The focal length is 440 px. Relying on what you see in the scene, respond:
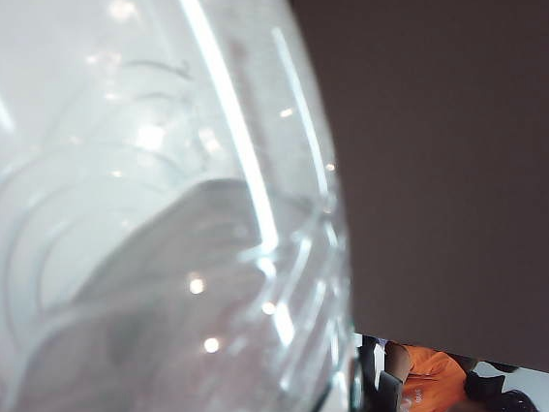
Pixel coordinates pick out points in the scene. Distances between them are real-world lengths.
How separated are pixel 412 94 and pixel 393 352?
46.66 inches

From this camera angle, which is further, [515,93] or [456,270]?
[456,270]

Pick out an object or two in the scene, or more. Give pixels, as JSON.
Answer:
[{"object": "bottle", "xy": [160, 253]}]

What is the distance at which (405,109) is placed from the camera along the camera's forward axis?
17.11 inches

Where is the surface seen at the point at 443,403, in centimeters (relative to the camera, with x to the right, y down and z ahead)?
(60.4, 70.4, 155.7)

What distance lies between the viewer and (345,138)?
476mm

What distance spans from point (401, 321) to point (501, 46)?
1.023 ft

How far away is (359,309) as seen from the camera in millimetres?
543

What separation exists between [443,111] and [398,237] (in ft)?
0.469

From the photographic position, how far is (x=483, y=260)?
44.9 cm

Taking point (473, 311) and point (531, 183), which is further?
point (473, 311)

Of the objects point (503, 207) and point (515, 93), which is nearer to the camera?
point (515, 93)

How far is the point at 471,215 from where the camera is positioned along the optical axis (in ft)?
1.443

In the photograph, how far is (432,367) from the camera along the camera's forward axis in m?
1.553

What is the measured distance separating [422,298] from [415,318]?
0.030 m

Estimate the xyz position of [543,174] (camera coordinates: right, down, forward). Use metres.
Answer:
(0.244, -0.029, 0.398)

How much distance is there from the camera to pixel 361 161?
475mm

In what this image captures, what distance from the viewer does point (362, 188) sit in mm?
485
